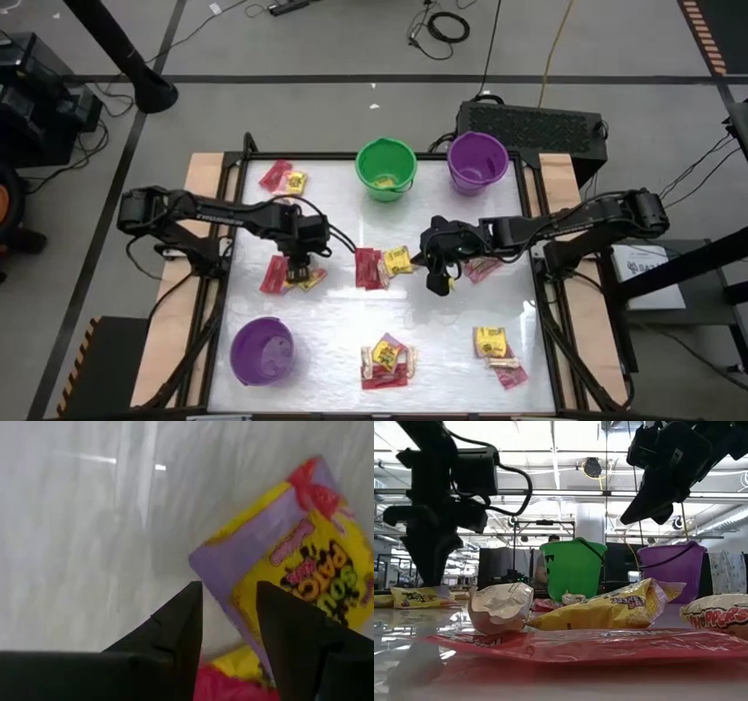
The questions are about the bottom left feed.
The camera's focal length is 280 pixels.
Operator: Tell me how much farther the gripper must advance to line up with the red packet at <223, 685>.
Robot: About 0.008 m.
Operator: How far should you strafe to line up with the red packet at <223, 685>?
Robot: 0.001 m to the left.
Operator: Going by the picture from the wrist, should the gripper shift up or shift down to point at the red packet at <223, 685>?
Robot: Down.
